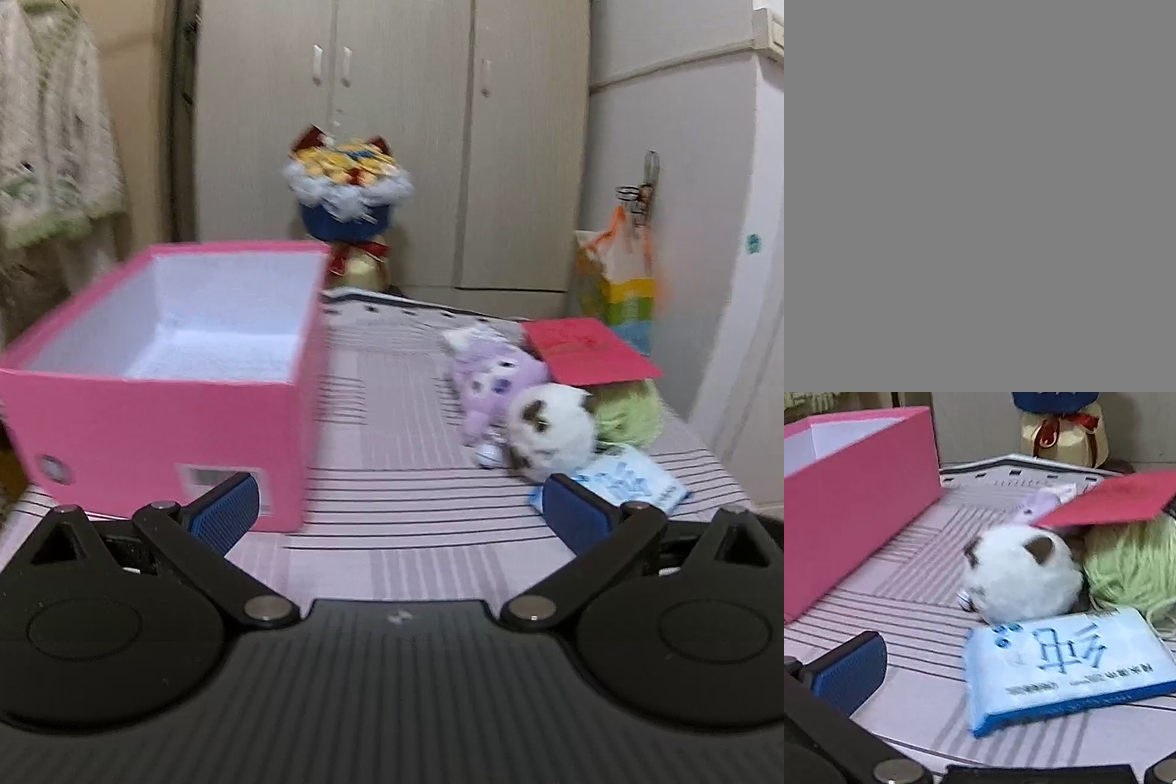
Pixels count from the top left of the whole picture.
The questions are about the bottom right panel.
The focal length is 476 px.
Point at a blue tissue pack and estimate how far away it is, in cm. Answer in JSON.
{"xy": [1071, 676], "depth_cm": 25.5}
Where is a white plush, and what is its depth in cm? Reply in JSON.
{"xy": [1023, 574], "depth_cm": 29.7}
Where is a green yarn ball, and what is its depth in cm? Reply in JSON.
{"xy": [1138, 561], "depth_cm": 30.4}
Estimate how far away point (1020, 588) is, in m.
0.30
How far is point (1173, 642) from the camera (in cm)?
30.4
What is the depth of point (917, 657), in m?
0.30
